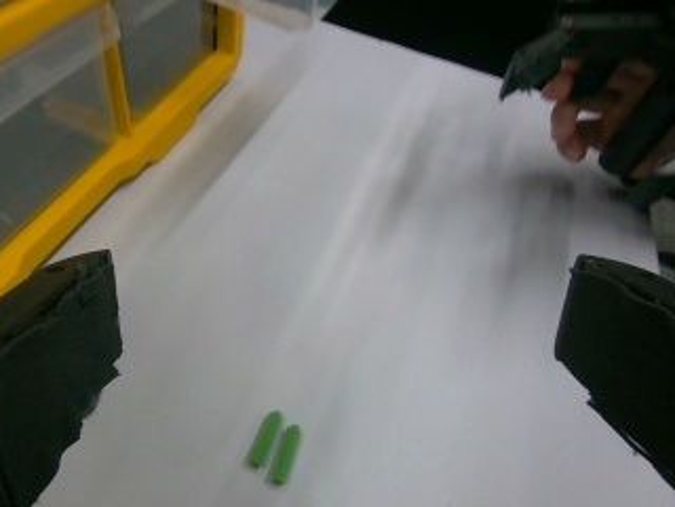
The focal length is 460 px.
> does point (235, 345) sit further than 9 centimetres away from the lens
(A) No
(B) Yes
(B)
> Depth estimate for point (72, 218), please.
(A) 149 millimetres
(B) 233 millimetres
(B)
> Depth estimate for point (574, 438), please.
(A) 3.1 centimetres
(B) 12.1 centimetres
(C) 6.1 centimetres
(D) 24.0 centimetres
(D)
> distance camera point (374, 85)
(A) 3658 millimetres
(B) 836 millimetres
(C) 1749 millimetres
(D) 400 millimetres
(D)
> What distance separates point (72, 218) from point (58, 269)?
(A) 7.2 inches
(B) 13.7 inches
(A)
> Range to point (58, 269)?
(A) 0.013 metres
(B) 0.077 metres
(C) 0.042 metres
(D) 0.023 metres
(B)
